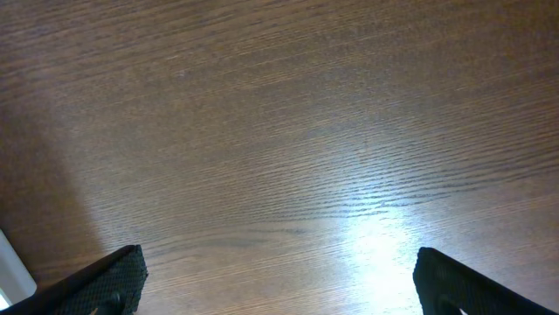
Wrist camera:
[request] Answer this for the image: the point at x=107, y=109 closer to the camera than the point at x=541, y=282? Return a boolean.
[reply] True
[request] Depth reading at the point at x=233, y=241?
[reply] Close to 0.257 m.
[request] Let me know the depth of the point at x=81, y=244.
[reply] About 0.251 m.
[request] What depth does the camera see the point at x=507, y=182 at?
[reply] Its depth is about 0.249 m.
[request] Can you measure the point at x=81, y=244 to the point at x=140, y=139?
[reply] Roughly 0.118 m.
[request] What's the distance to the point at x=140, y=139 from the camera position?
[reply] I'd estimate 0.222 m.
